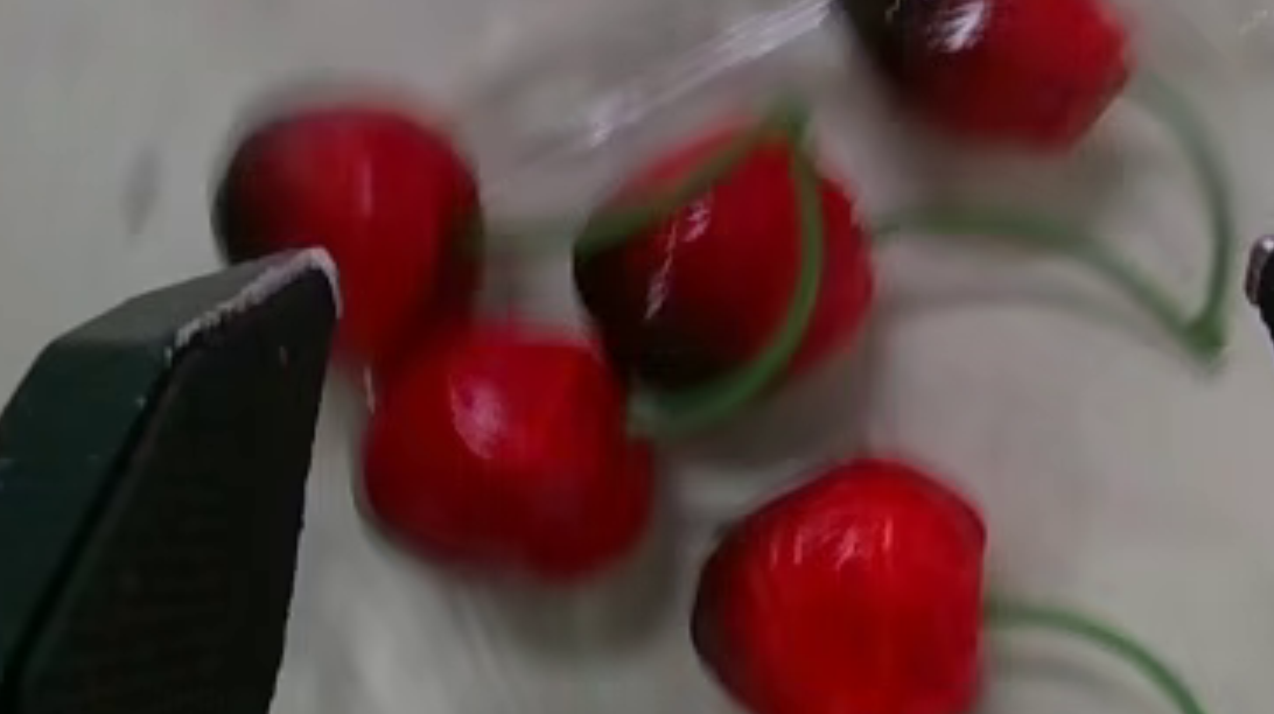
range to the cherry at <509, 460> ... 14 centimetres.
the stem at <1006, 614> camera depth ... 15 centimetres.
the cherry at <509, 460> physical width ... 3 centimetres.
